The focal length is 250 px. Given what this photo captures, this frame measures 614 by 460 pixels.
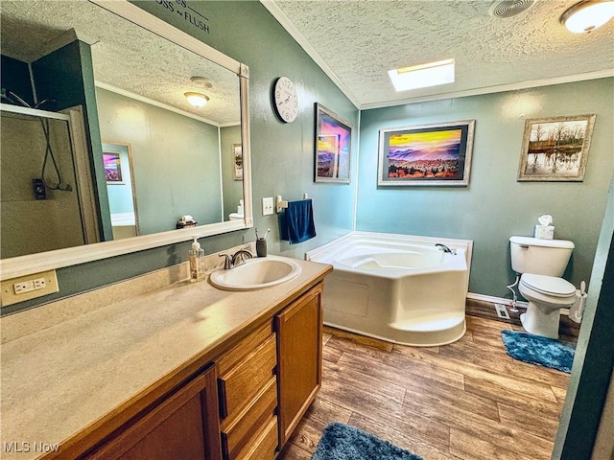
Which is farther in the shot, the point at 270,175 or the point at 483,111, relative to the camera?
the point at 483,111

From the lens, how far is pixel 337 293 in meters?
2.40

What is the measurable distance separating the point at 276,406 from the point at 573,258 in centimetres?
330

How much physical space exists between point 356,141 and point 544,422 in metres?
3.13

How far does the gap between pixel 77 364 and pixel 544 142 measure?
3.86 metres

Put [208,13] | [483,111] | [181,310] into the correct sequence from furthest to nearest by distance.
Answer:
[483,111]
[208,13]
[181,310]

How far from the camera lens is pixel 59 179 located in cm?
85

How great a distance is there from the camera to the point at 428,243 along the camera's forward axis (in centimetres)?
318

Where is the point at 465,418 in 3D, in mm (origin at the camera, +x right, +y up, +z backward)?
(952, -1130, -1499)

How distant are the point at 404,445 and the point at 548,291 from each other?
186 cm

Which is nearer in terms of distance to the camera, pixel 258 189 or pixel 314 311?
pixel 314 311

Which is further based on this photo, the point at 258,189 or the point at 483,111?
the point at 483,111

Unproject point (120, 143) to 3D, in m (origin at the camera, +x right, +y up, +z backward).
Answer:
(-0.75, 0.35, -1.00)

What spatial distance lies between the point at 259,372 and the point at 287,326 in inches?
8.7

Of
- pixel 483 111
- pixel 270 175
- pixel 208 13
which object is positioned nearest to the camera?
pixel 208 13

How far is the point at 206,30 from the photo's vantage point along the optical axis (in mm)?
1296

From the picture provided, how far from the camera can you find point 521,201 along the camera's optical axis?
2.76 meters

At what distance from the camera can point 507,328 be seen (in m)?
2.45

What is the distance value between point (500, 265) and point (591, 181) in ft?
3.78

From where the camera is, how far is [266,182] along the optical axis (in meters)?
1.79

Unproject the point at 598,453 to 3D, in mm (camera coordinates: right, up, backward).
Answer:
(800, -615, -687)

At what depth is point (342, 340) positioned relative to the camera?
7.47 ft

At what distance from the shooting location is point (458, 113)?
9.62 feet
